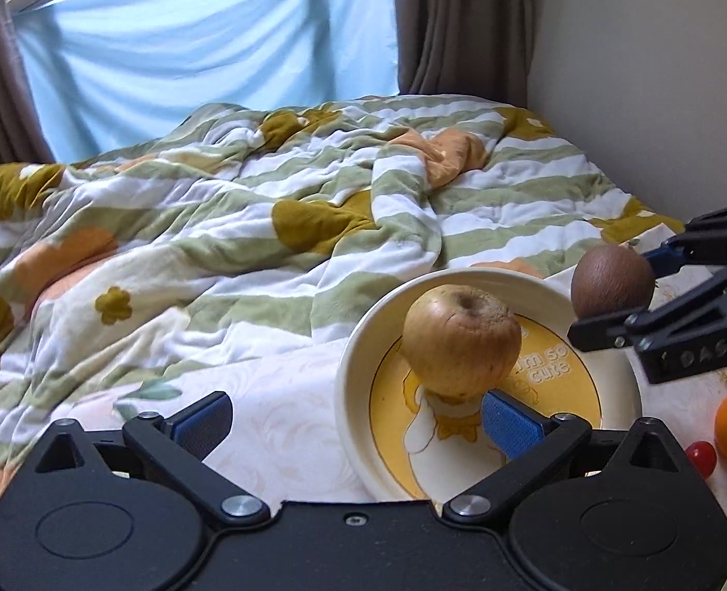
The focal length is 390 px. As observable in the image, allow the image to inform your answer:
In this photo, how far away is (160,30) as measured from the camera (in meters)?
0.907

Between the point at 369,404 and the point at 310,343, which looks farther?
the point at 310,343

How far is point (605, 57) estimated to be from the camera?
73.9cm

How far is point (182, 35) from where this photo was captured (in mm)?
947

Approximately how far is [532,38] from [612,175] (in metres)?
0.532

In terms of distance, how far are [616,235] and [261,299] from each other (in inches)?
22.52

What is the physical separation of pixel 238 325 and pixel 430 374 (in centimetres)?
36.6

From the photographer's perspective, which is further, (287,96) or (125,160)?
(287,96)

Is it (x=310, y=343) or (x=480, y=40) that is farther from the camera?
(x=480, y=40)

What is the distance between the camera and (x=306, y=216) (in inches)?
23.96

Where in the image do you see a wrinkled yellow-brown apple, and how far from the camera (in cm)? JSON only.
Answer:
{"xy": [462, 340], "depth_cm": 19.8}

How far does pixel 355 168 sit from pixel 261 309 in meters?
0.378

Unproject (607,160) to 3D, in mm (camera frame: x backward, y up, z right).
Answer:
(-887, 386, 690)

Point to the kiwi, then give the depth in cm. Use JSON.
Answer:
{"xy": [611, 281], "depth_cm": 17.5}

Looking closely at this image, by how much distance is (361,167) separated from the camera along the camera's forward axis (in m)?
0.761

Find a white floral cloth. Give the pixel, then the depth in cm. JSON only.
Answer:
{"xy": [273, 411], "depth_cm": 24.5}

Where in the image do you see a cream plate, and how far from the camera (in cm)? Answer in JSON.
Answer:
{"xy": [356, 359], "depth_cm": 23.4}

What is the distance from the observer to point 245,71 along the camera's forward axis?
1109 mm

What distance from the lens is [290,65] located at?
1.143 meters

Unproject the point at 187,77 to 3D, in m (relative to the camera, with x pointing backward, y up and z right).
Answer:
(-1.053, 0.738, -0.585)

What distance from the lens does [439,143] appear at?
2.706 feet
